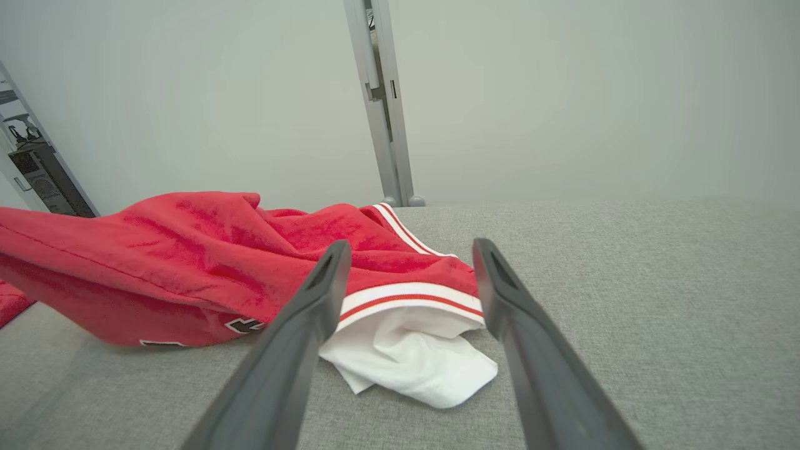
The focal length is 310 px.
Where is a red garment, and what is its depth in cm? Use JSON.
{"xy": [162, 272], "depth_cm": 21.1}
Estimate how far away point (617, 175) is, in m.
0.633
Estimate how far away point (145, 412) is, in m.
0.208
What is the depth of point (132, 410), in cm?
21.0
